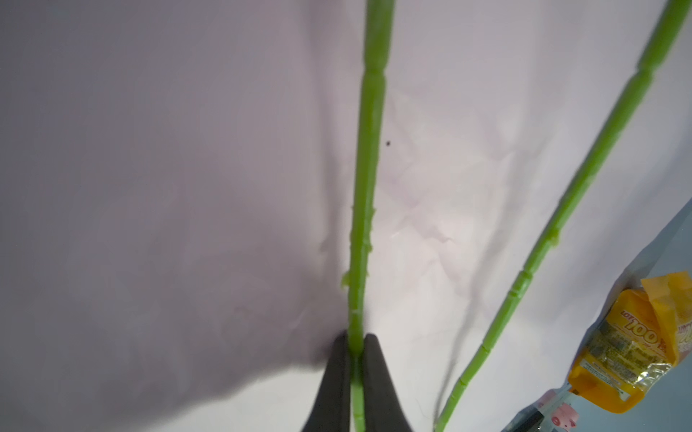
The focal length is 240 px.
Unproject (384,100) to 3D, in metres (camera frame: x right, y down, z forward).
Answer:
(0.008, -0.026, 0.060)

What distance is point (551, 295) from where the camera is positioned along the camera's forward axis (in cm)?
16.5

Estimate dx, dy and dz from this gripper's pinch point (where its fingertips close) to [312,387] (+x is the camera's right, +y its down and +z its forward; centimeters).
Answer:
(-1.4, 1.3, 0.1)

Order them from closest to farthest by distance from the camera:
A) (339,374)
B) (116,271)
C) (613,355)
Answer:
(116,271) → (339,374) → (613,355)

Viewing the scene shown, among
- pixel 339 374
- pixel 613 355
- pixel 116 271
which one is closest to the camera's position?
pixel 116 271

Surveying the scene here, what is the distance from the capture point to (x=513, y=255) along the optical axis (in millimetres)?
123

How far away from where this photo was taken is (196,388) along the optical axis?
7.1cm

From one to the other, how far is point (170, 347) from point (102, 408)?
2.0cm

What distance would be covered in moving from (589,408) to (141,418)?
31.64 inches

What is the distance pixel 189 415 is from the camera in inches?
2.89

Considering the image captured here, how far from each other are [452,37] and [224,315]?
0.089 metres

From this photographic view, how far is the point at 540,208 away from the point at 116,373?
0.159 m

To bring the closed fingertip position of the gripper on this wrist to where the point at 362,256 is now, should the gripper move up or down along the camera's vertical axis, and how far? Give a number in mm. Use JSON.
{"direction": "up", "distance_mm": 38}

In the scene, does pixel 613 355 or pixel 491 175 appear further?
pixel 613 355

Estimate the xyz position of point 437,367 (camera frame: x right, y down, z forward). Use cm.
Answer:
(5.1, 8.4, 14.1)

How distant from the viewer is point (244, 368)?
2.99 inches

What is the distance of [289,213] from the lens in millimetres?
62

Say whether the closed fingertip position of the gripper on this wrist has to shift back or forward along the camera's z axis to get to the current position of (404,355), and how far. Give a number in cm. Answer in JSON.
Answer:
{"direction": "forward", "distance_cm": 2.3}

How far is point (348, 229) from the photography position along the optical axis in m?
0.072

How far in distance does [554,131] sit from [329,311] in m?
0.105

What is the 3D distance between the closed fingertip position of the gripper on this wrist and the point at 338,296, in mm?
28

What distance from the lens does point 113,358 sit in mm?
57

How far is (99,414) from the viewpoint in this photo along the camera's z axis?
61 mm

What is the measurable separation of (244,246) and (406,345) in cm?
9.1

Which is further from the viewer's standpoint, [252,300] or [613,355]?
[613,355]

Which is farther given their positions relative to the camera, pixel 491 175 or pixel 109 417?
pixel 491 175

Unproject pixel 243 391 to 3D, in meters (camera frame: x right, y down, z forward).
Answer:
(-0.035, 0.055, 0.079)
